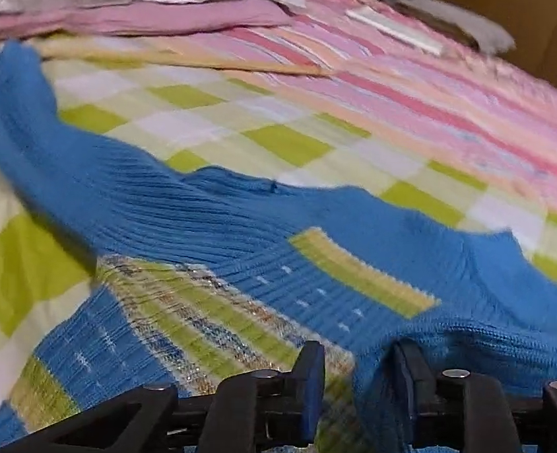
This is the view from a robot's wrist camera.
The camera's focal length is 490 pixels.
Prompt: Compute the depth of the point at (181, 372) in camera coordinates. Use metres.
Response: 0.172

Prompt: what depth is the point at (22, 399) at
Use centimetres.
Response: 15.0

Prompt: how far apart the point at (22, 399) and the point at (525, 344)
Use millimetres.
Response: 172

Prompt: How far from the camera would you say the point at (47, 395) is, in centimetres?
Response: 15.1

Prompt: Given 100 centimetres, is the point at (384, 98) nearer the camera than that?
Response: Yes

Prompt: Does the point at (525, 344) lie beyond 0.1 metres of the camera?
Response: Yes

